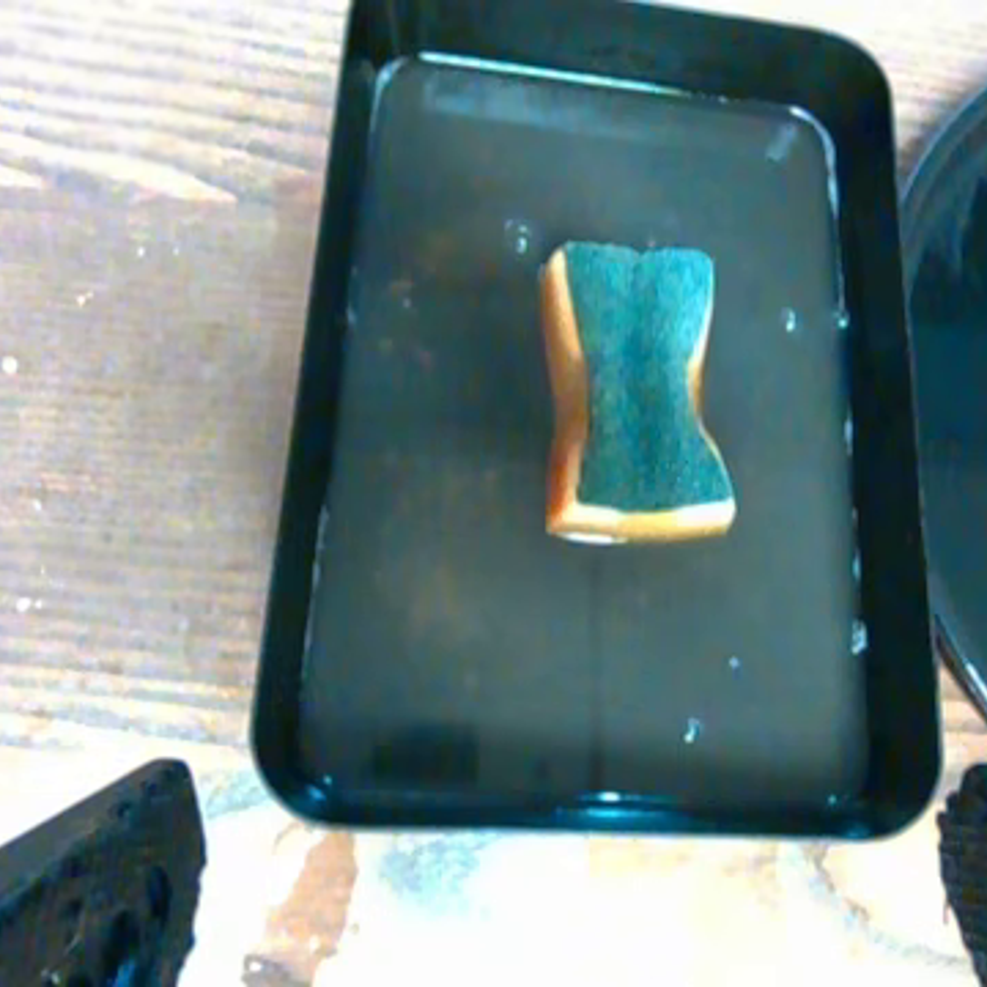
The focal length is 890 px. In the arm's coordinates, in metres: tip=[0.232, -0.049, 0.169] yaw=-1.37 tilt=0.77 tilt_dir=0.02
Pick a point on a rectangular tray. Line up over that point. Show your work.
Rectangular tray: pixel (522, 681)
Going straight down, the gripper lands at: (463, 785)
Gap right in the picture: about 0.016 m
Gap up in the picture: about 0.030 m
Picture right, in the arm's axes = (cos(yaw), sin(yaw)) = (cos(-1.37), sin(-1.37)) = (0.199, -0.980)
Picture up, in the arm's axes = (-sin(yaw), cos(yaw)) = (0.980, 0.199)
Move = gap right * picture right + gap up * picture up = 0.016 * (0.199, -0.980) + 0.030 * (0.980, 0.199) = (0.033, -0.010) m
New position = tip + move = (0.232, -0.049) + (0.033, -0.010) = (0.265, -0.059) m
Length of the move = sqrt(0.033^2 + (-0.010)^2) = 0.034 m
Lined up before moving (within 0.02 m)? 0.034 >= 0.02, so no
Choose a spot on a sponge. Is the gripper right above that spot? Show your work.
Sponge: pixel (637, 467)
Going straight down, the gripper lands at: (463, 785)
Gap right in the picture: about 0.046 m
Gap up in the picture: about 0.091 m
Picture right, in the arm's axes = (cos(yaw), sin(yaw)) = (cos(-1.37), sin(-1.37)) = (0.199, -0.980)
Picture up, in the arm's axes = (-sin(yaw), cos(yaw)) = (0.980, 0.199)
Move = gap right * picture right + gap up * picture up = 0.046 * (0.199, -0.980) + 0.091 * (0.980, 0.199) = (0.098, -0.027) m
New position = tip + move = (0.232, -0.049) + (0.098, -0.027) = (0.330, -0.076) m
Length of the move = sqrt(0.098^2 + (-0.027)^2) = 0.102 m
Lined up (within 0.02 m)? 0.102 >= 0.02, so no
